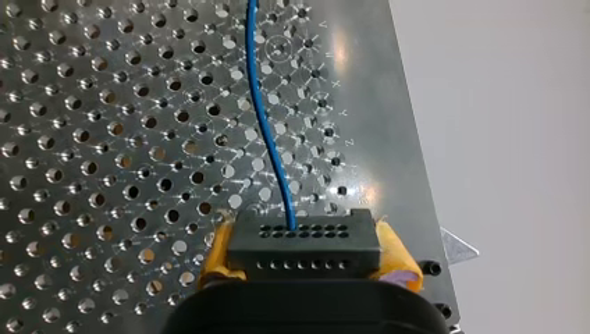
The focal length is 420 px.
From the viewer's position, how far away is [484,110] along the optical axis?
31.1 centimetres

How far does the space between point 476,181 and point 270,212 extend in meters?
0.157

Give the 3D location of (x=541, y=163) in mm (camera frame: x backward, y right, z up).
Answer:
(-321, 187, 12)

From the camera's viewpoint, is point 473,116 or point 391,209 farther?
point 473,116

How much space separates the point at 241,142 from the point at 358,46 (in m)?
0.102

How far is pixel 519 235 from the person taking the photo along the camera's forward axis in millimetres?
318

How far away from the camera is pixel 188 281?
0.262 m

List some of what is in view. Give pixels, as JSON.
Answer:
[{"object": "black connector", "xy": [304, 244]}]

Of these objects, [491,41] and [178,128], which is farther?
[491,41]

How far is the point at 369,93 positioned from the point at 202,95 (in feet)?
0.363

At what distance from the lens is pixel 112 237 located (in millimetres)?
255

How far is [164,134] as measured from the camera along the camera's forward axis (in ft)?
0.859

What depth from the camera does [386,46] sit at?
0.287m

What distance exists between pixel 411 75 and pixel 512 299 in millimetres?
185

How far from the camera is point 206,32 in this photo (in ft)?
0.875

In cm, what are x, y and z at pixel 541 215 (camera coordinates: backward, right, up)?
(-32.2, 18.7, -2.8)

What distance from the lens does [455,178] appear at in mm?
308
